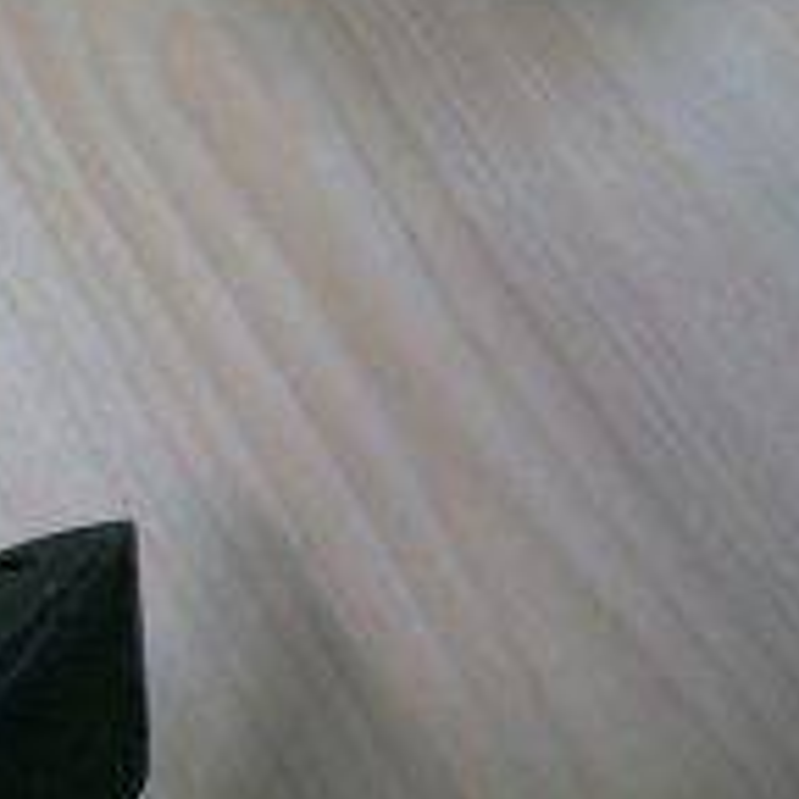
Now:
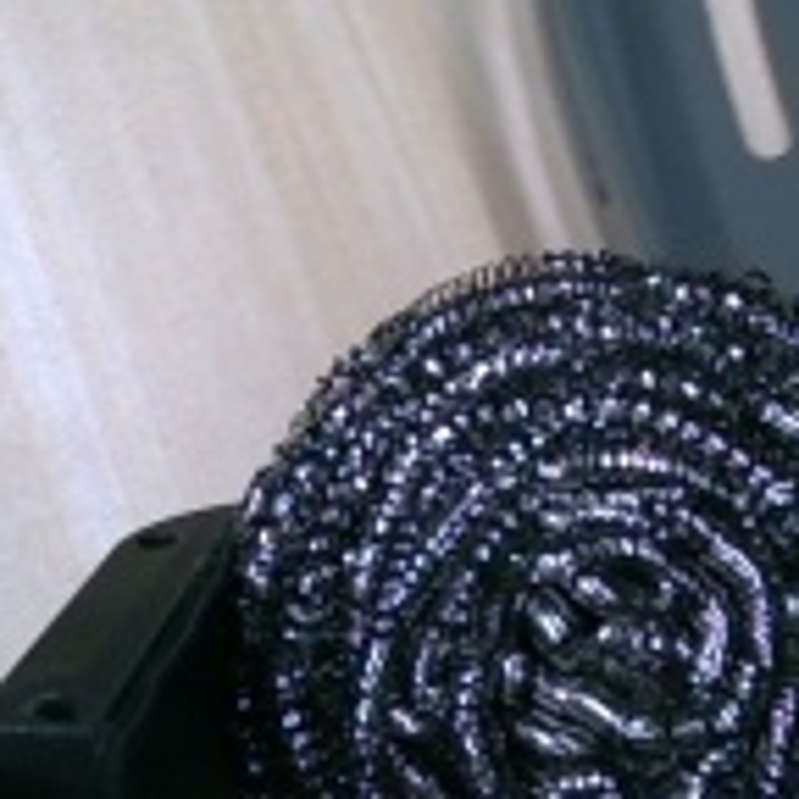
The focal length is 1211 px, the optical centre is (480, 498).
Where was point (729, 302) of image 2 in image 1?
moved
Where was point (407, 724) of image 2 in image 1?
moved
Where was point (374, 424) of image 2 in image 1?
moved
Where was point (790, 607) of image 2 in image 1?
moved
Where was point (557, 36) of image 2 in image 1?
out of view
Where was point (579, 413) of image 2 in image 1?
out of view
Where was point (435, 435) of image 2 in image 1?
moved
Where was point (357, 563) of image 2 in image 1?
moved
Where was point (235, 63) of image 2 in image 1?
out of view
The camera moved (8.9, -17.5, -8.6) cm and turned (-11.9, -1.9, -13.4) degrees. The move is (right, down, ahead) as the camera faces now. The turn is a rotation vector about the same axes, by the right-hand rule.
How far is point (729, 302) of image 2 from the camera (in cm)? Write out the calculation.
Match in image 1: it moved, so can't triangulate
Depth ≈ 7.5 cm
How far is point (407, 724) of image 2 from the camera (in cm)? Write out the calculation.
Match in image 1: it moved, so can't triangulate
Depth ≈ 7.2 cm
